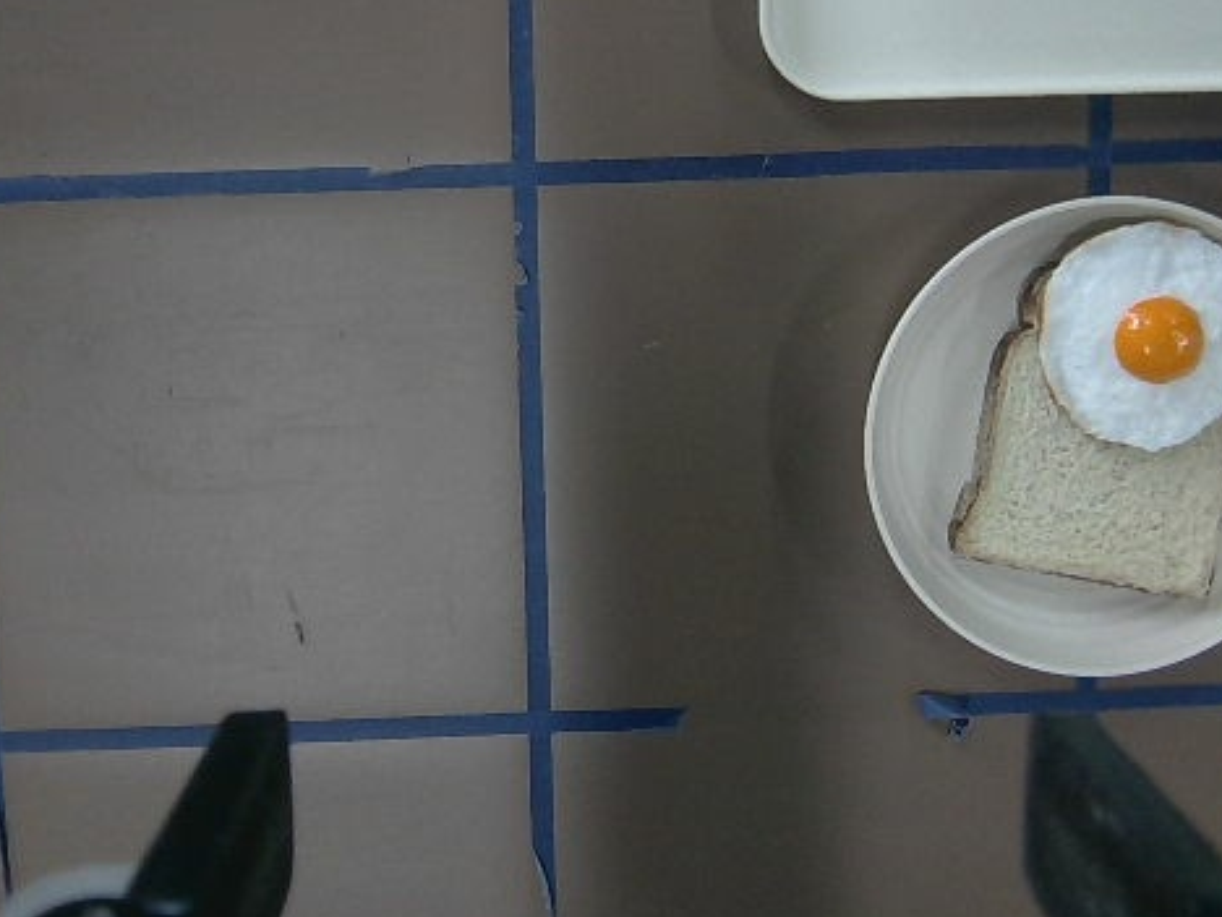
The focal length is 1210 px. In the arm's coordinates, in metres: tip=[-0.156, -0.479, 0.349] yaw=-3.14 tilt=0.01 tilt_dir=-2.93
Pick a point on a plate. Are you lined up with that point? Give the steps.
Plate: at (1045, 623)
Spot straight below the gripper: (574, 355)
Offset right in the image ≈ 0.202 m
Offset up in the image ≈ -0.116 m
Image right, in the arm's axes = (cos(yaw), sin(yaw)) = (cos(-3.14), sin(-3.14)) = (-1.000, -0.002)
Image up, in the arm's axes = (-sin(yaw), cos(yaw)) = (0.002, -1.000)
Move = offset right × image right + offset up × image up = 0.202 × (-1.000, -0.002) + (-0.116) × (0.002, -1.000) = (-0.202, 0.116) m
Goal = tip + move = (-0.156, -0.479) + (-0.202, 0.116) = (-0.358, -0.363) m
Distance to move = √((-0.202)² + 0.116²) = 0.233 m
Lined up (within 0.02 m)? 0.233 ≥ 0.02, so no
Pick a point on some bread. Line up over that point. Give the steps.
Bread: at (1061, 500)
Spot straight below the gripper: (574, 355)
Offset right in the image ≈ 0.203 m
Offset up in the image ≈ -0.060 m
Image right, in the arm's axes = (cos(yaw), sin(yaw)) = (cos(-3.14), sin(-3.14)) = (-1.000, -0.002)
Image up, in the arm's axes = (-sin(yaw), cos(yaw)) = (0.002, -1.000)
Move = offset right × image right + offset up × image up = 0.203 × (-1.000, -0.002) + (-0.060) × (0.002, -1.000) = (-0.203, 0.060) m
Goal = tip + move = (-0.156, -0.479) + (-0.203, 0.060) = (-0.359, -0.419) m
Distance to move = √((-0.203)² + 0.060²) = 0.212 m
Already lined up (within 0.02 m)? 0.212 ≥ 0.02, so no
